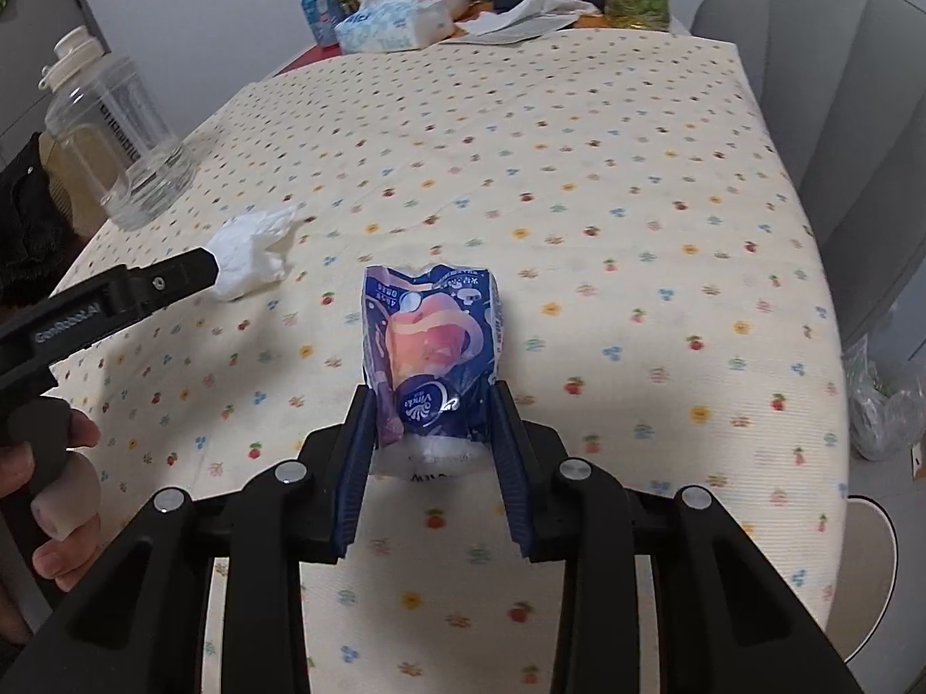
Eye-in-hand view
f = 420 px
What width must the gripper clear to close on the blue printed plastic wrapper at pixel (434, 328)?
approximately 40 mm
